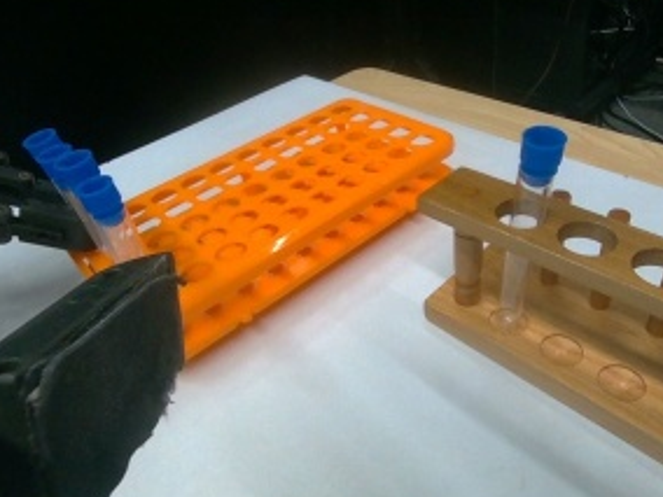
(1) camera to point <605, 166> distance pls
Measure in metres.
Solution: 0.409 metres
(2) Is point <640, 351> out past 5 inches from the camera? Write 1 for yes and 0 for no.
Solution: 1
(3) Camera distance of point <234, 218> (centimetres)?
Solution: 31.8 centimetres
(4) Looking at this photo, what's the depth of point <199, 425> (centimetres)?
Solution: 26.2 centimetres
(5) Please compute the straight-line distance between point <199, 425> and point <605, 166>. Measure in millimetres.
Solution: 368 millimetres
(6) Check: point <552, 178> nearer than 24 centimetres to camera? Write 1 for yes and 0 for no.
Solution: 1
